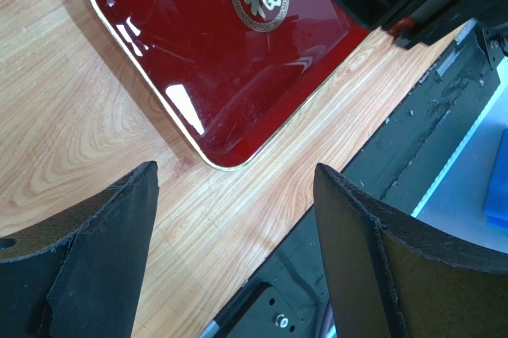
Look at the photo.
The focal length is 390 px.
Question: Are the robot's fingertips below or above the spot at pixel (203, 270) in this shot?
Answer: above

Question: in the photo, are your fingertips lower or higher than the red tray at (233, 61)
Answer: lower

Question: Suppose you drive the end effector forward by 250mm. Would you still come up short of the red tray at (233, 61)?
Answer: no

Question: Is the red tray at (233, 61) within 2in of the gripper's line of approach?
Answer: no

